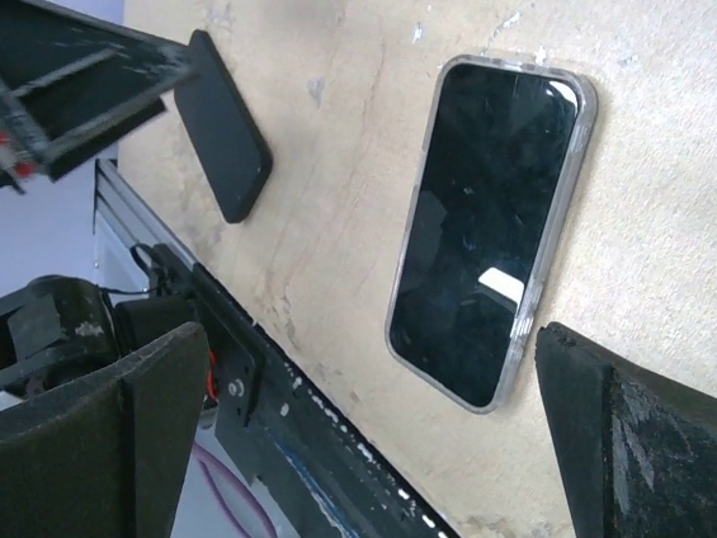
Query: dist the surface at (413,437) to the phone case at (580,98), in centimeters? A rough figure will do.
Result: approx. 19cm
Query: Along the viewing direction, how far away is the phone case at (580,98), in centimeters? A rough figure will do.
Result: approx. 20cm
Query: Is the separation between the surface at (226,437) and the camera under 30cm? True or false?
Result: false
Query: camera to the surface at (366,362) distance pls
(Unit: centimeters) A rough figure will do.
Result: approx. 33cm
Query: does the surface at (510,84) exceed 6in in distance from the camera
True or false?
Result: true
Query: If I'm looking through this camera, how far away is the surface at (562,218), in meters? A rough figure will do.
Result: approx. 0.21m
